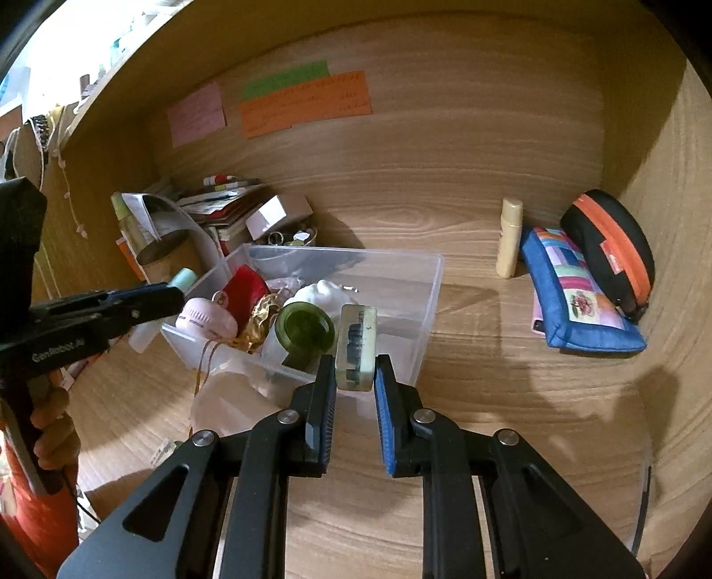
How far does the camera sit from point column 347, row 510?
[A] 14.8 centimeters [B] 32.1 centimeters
A
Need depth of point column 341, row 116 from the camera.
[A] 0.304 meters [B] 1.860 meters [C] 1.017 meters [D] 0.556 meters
A
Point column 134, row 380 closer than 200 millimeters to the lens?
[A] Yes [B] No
B
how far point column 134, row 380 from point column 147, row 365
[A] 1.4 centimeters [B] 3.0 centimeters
B
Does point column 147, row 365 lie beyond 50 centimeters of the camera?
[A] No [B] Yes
A
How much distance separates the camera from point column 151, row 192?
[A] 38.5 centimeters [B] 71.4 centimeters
A
